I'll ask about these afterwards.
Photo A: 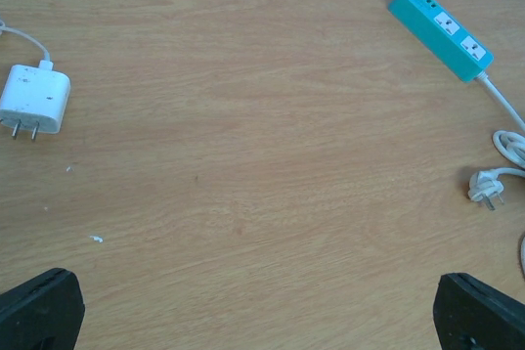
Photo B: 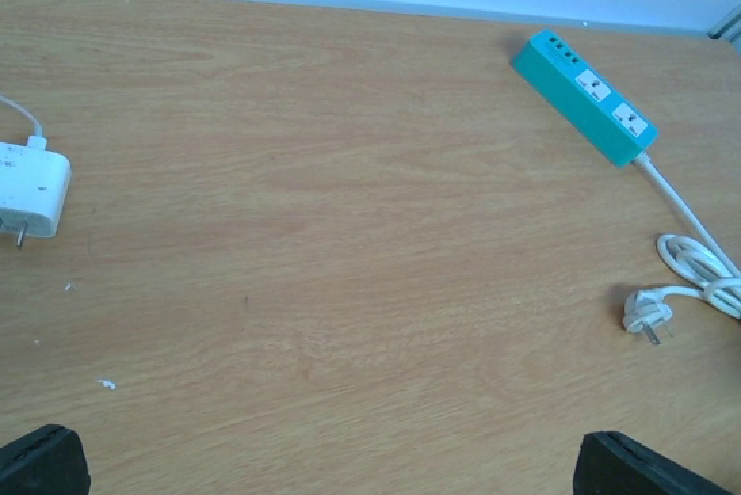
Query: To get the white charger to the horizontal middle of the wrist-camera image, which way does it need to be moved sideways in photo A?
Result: right
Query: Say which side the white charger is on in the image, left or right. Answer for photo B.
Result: left
